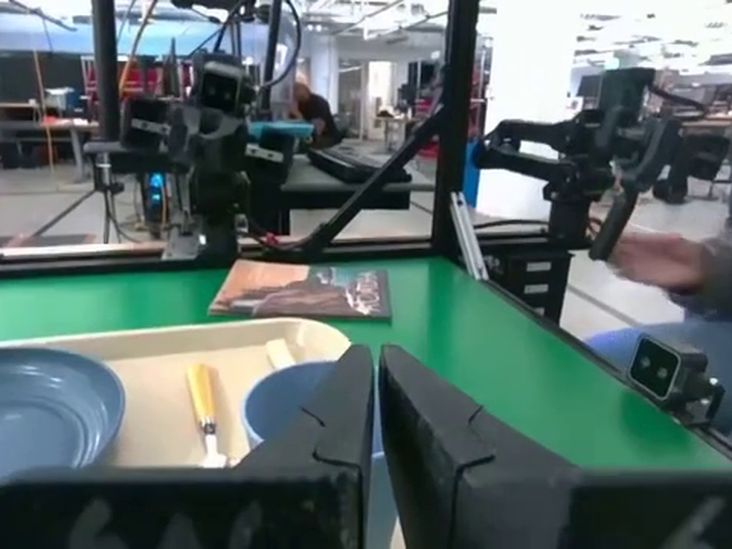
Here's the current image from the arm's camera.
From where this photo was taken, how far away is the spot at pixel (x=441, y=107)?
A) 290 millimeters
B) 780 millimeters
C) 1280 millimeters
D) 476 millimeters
B
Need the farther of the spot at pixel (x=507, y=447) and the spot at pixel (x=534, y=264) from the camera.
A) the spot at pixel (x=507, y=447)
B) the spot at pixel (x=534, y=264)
B
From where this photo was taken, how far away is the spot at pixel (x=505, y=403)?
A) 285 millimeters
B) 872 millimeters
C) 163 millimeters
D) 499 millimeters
D
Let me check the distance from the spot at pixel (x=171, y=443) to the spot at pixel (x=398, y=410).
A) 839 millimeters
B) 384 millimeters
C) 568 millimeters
B
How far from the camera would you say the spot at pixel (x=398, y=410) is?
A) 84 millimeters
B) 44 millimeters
A
